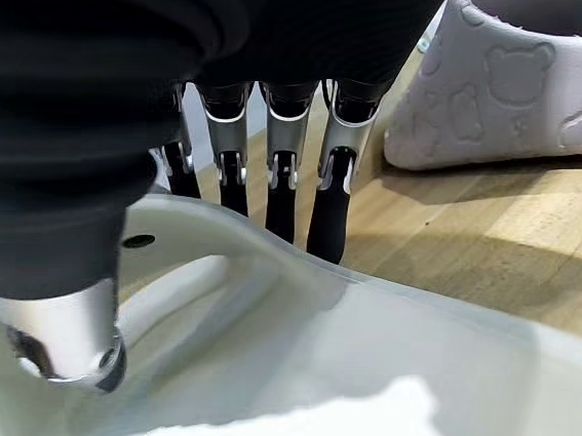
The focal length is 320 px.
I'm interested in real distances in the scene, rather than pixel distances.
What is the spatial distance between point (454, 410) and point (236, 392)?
3.68 inches

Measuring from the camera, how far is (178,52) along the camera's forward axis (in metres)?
0.081

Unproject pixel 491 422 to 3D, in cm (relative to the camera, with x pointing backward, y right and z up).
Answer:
(-10.4, 6.3, -6.5)

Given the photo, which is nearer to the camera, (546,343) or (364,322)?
(546,343)

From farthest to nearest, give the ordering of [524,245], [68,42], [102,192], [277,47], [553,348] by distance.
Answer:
[524,245] > [277,47] > [553,348] > [102,192] > [68,42]

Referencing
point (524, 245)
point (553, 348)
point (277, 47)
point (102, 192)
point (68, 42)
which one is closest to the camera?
point (68, 42)

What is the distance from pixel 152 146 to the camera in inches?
3.41

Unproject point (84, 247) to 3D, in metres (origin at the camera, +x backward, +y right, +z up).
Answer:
(-0.054, -0.036, -0.005)

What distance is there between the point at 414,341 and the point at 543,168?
0.297 feet

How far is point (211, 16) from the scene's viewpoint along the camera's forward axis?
8.2 centimetres

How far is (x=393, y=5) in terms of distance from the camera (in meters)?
0.071

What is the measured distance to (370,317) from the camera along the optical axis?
0.170 m

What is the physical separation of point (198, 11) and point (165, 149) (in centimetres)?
9.8

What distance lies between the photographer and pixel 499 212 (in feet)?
0.475

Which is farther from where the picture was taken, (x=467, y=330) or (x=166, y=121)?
(x=467, y=330)

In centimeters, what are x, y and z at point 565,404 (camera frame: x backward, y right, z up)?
(-7.5, 6.2, -4.2)

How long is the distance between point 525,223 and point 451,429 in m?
0.085

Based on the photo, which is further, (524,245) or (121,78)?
(524,245)

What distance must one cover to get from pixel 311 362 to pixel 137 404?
0.091m

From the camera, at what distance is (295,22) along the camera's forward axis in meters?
0.112

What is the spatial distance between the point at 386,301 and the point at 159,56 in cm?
15.0

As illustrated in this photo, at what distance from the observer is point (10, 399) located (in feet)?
0.445

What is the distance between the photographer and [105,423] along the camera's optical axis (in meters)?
0.143
